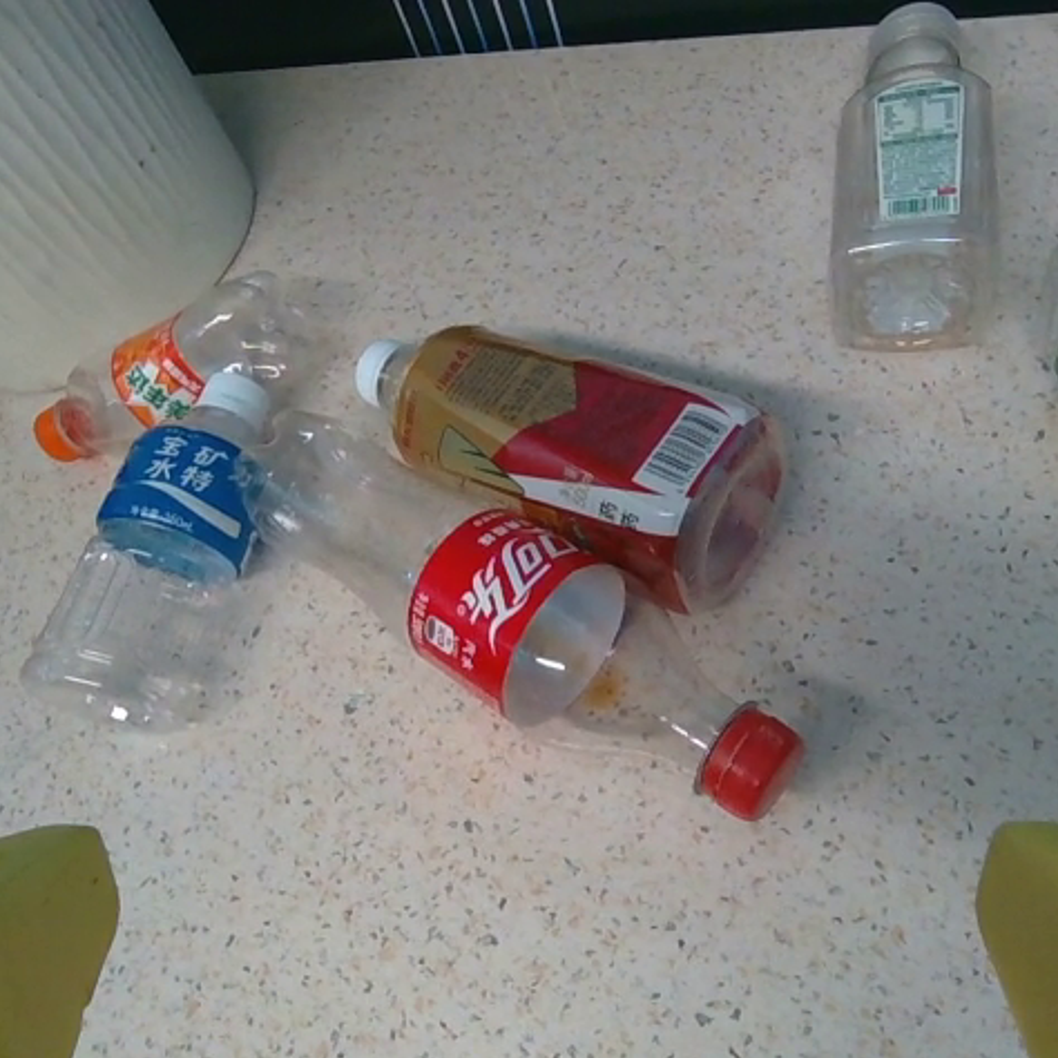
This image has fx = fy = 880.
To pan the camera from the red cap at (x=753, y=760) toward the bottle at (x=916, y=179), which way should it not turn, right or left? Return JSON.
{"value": "left"}
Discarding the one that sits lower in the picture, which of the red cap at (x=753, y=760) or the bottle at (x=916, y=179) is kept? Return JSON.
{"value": "the bottle"}
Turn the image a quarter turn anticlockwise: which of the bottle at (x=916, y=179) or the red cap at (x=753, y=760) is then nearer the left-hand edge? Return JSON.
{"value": "the bottle"}
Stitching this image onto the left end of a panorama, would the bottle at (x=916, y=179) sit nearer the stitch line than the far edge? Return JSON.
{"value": "yes"}
